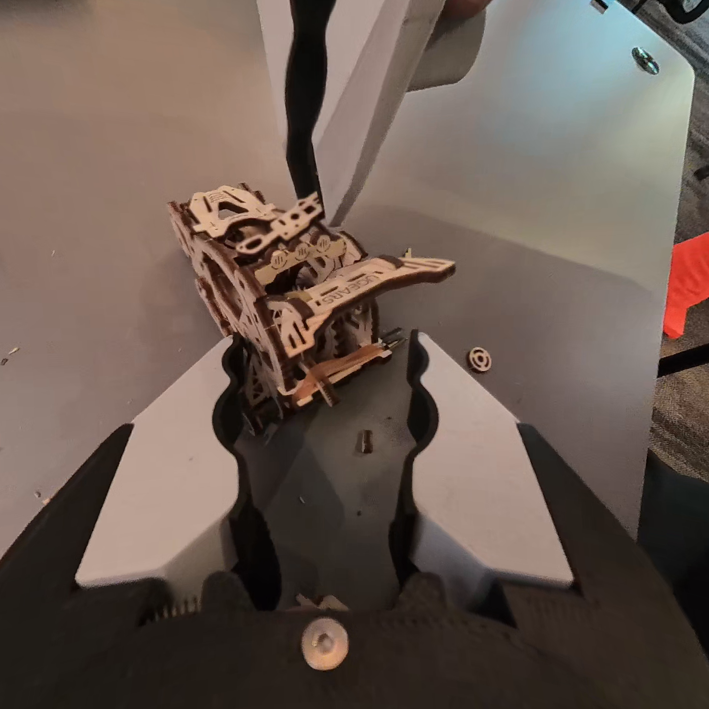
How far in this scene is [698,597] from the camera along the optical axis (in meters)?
0.199

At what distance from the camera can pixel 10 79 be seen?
16.6cm

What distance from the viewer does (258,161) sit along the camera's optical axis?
0.659 ft

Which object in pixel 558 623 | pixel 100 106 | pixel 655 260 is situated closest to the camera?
pixel 558 623

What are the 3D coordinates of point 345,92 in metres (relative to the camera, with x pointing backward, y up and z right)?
(-0.106, 0.069, -0.003)

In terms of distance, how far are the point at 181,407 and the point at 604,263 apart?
0.955 feet

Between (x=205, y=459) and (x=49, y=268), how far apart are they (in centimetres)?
12.2

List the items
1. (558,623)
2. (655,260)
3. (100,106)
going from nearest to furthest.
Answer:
(558,623)
(100,106)
(655,260)

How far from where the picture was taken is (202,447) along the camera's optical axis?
0.081 m

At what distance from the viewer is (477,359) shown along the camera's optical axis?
0.202 meters

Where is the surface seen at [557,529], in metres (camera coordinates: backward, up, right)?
(-0.068, -0.031, 0.035)

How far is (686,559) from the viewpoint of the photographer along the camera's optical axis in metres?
0.216

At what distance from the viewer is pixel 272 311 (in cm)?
11.6

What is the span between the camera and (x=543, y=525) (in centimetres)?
6.9

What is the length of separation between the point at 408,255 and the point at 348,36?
11.6 cm

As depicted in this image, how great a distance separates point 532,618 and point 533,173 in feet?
0.983

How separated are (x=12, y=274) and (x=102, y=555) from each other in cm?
13.3

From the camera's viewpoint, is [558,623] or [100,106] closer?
[558,623]

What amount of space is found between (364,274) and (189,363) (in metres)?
0.082

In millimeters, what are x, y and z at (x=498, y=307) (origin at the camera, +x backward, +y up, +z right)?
(-226, 26, 80)

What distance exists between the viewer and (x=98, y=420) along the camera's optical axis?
13.0 cm
